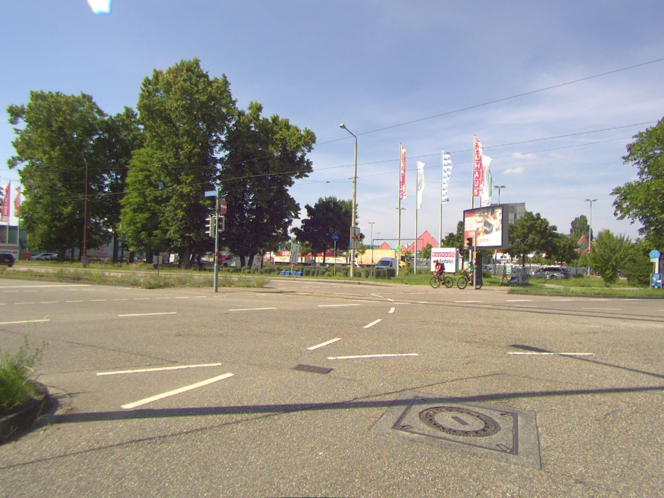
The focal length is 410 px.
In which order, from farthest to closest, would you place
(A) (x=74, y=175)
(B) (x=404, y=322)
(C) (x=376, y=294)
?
(A) (x=74, y=175), (C) (x=376, y=294), (B) (x=404, y=322)

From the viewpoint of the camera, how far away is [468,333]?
8310 mm

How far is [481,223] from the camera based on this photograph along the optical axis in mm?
29124

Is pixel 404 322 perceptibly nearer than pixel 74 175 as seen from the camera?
Yes

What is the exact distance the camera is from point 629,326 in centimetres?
988

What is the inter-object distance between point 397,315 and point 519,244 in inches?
1499

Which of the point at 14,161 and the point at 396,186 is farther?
the point at 14,161

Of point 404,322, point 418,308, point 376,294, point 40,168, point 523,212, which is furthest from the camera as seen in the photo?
point 40,168

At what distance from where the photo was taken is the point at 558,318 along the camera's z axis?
10914 millimetres

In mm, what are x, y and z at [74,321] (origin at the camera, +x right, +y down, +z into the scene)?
(-5617, 1526, 8632)

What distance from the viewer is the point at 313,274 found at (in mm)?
30513

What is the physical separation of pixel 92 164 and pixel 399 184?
39893 mm

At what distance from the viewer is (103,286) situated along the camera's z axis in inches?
697

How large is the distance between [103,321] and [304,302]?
5.85 metres

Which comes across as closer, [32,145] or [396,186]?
[396,186]

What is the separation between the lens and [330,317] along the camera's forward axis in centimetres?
994

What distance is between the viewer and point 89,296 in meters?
13.7

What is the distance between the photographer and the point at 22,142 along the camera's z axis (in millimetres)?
49370

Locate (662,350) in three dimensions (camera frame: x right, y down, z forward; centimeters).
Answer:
(552, 164, 712)

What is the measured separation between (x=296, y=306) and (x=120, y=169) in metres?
53.2

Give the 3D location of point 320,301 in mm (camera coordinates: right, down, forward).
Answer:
(-409, 1657, 13503)

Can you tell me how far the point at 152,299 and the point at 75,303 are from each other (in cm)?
218

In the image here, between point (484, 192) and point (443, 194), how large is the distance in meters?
4.72
